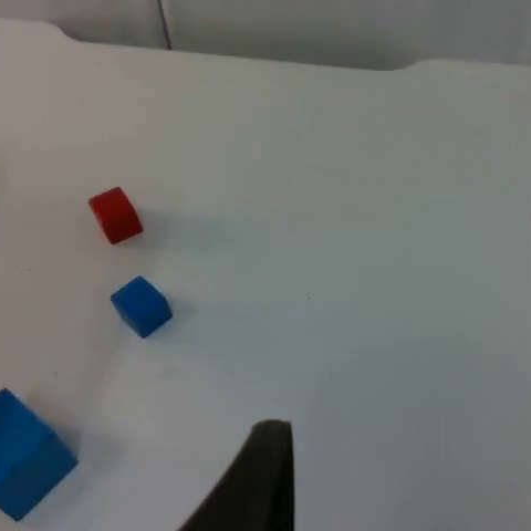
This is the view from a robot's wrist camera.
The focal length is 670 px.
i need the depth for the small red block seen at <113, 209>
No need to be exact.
54 cm

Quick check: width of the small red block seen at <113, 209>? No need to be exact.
3 cm

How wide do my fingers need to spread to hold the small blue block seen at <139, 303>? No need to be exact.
3 cm

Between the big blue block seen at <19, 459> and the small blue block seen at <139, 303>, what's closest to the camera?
the big blue block

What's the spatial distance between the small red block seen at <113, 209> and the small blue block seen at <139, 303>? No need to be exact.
10 cm

